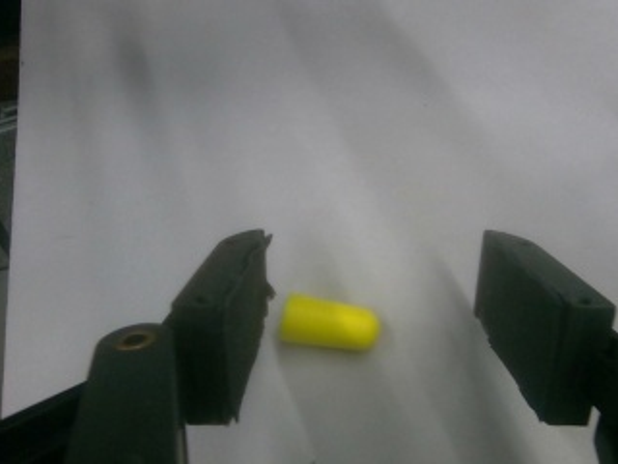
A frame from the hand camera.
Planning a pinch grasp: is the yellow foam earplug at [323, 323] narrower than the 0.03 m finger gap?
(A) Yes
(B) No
A

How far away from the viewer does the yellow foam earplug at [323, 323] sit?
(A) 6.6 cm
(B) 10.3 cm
B

